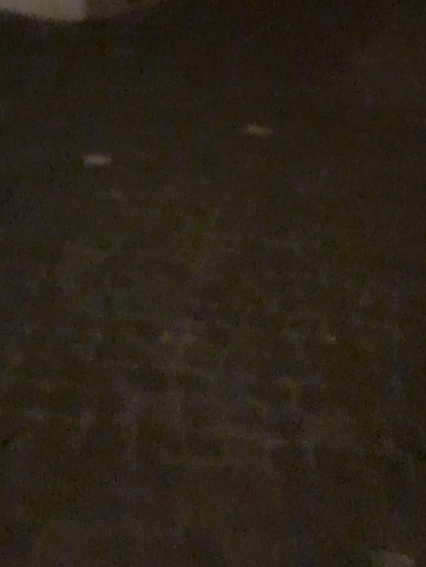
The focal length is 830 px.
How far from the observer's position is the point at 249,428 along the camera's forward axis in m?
2.06

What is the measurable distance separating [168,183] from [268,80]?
4.73 ft

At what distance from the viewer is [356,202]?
3182 millimetres

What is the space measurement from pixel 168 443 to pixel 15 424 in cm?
37

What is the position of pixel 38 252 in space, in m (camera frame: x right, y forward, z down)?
(-0.56, 2.66, -0.10)

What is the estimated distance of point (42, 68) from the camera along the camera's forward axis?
4.17 metres

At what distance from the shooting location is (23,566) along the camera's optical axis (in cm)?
167

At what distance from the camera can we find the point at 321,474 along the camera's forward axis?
1.94 meters

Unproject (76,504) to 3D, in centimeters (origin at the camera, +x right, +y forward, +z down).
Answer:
(-29, 181, 46)

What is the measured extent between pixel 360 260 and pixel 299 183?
59 centimetres

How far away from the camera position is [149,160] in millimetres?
3319

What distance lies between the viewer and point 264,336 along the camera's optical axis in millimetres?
2390

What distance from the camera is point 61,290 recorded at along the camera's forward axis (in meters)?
2.49

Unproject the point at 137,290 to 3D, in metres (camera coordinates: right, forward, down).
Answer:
(-0.23, 2.53, 0.02)

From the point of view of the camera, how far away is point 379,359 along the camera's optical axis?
7.68 feet
